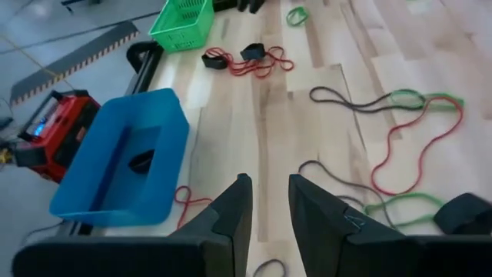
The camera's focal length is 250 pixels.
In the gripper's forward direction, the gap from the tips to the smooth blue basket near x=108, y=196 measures 207 millimeters.
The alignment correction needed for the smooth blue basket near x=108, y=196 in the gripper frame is 210 millimeters to the left and 140 millimeters down.
